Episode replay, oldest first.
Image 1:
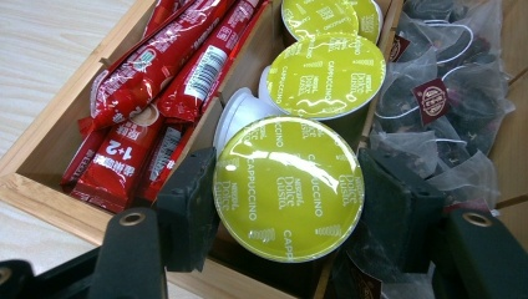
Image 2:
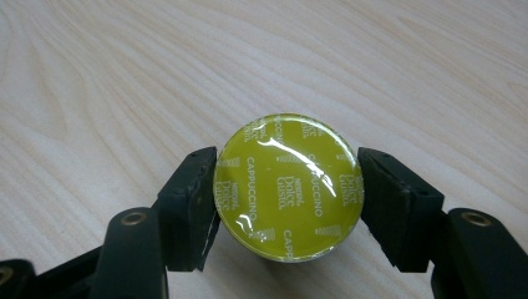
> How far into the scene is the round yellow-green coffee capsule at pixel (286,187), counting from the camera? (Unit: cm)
Close to 7.9 centimetres.
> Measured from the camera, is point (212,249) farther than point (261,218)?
yes
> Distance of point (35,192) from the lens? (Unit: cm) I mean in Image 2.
Around 12.8 centimetres.
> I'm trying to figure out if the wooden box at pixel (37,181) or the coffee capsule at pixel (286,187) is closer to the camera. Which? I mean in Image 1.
The closer one is the coffee capsule.
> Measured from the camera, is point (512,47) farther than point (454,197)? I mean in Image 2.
yes
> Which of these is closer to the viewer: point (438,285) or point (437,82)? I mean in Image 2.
That's point (438,285).
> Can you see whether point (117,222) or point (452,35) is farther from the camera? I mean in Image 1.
Point (452,35) is more distant.
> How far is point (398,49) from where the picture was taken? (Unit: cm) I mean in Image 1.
I'd say 15.3 centimetres.
